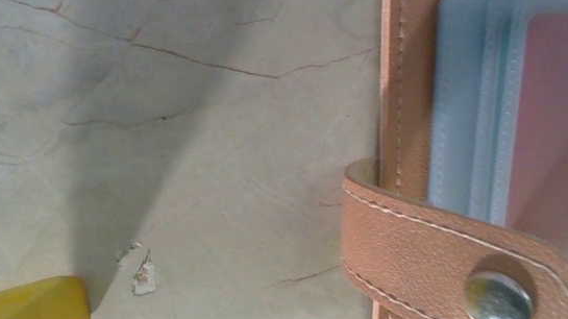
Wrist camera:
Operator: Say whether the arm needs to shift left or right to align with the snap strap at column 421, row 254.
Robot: I'm going with right.
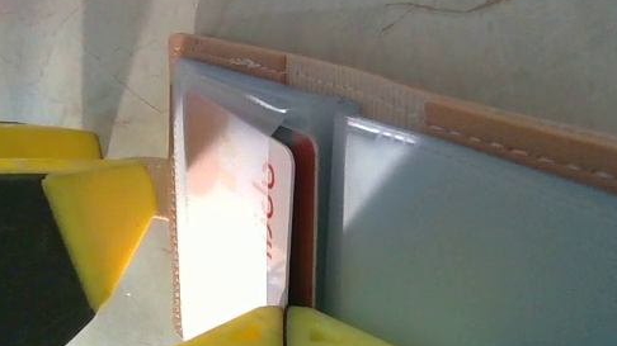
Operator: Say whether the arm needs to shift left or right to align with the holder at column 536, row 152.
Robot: I'm going with right.
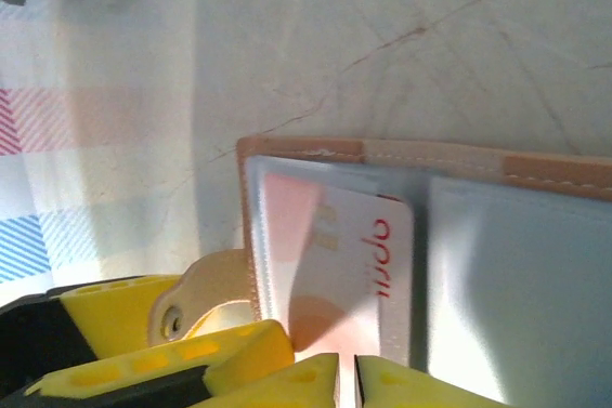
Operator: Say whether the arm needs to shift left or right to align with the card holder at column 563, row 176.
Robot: I'm going with right.
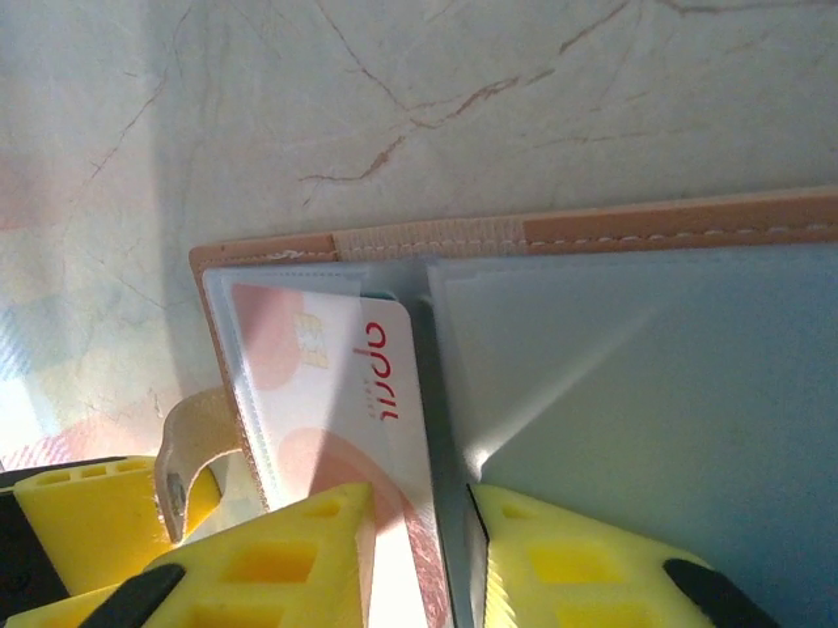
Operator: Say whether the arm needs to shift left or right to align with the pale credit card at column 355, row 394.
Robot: I'm going with left.
